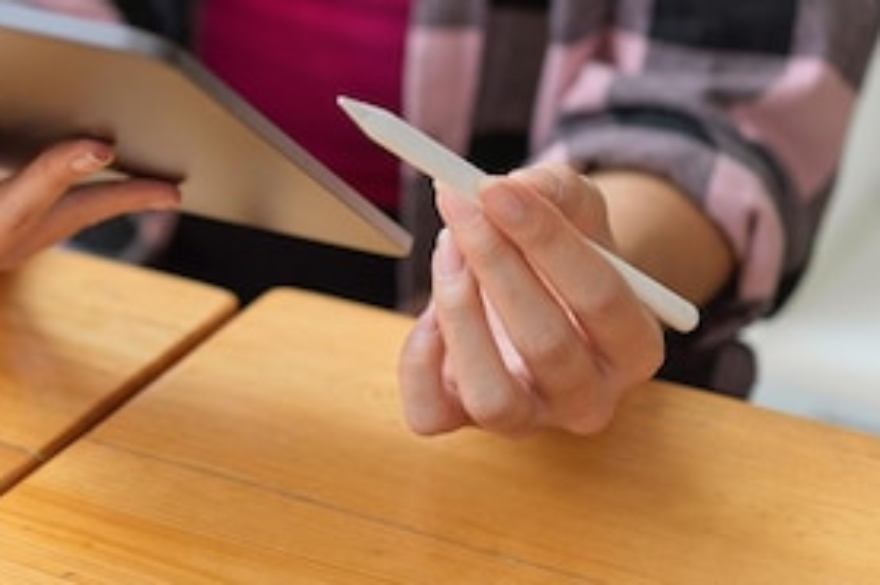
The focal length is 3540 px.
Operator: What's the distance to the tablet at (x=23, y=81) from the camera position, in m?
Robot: 1.21 m
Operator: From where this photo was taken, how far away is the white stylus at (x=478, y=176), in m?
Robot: 1.18 m
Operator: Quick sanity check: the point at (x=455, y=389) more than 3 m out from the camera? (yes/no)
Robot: No
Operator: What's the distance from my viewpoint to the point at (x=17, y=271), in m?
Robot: 1.35 m
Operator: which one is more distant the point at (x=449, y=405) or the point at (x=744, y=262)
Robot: The point at (x=744, y=262)
